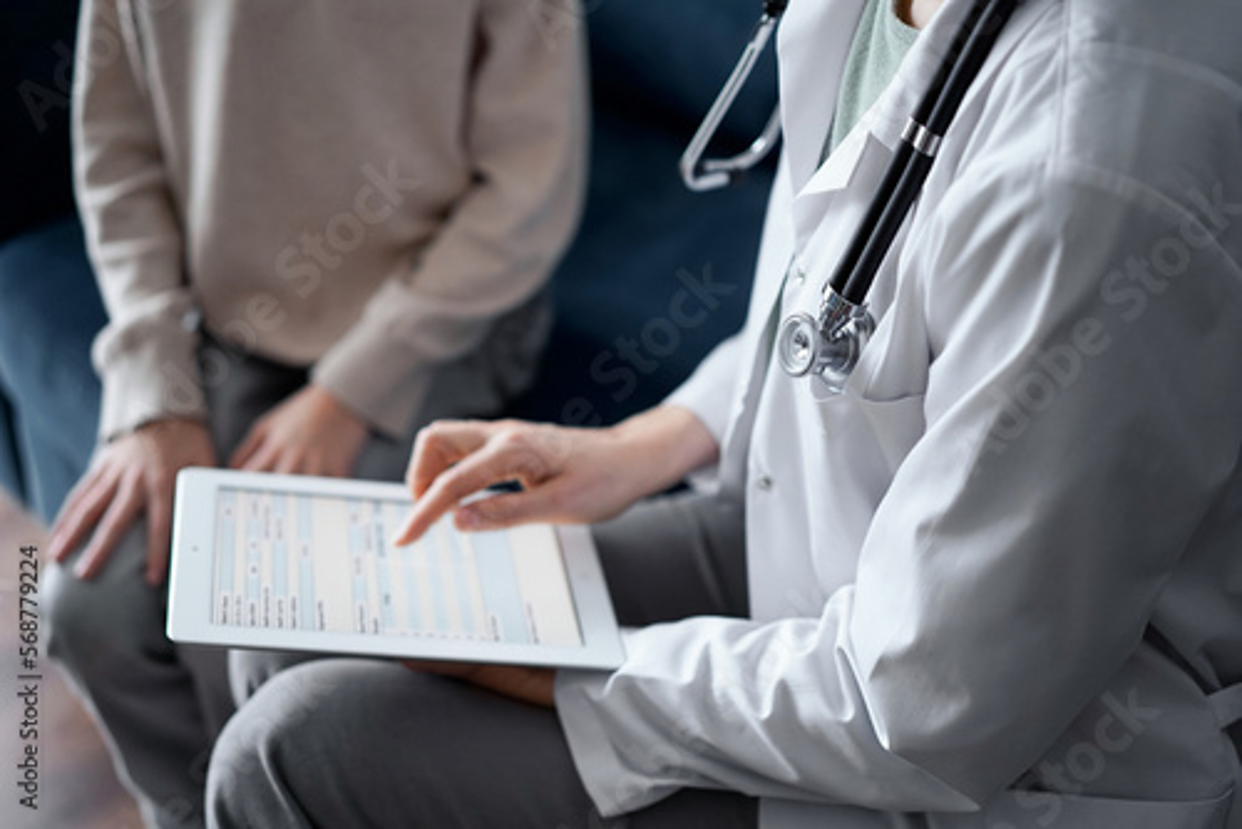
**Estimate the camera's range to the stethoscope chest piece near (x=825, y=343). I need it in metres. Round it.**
1.00 m

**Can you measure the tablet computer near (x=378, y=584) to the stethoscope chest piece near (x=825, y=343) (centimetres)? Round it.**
29 cm

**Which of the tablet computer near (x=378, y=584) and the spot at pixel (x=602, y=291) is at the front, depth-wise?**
The tablet computer near (x=378, y=584)

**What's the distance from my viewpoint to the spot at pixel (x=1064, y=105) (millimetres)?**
918 mm

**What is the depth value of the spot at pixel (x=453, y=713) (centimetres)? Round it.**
109 cm

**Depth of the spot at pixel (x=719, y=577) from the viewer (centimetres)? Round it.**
125 cm

